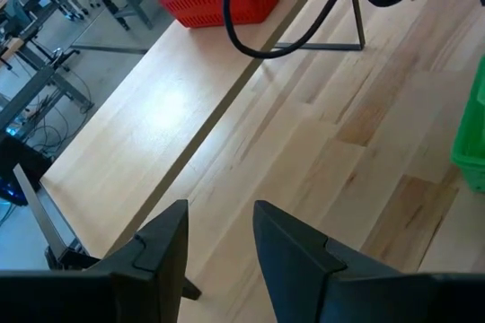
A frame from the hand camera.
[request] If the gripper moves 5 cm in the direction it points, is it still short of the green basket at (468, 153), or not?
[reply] Yes
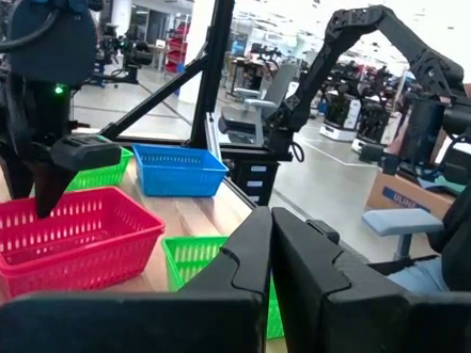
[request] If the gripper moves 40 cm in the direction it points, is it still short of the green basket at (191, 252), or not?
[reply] No
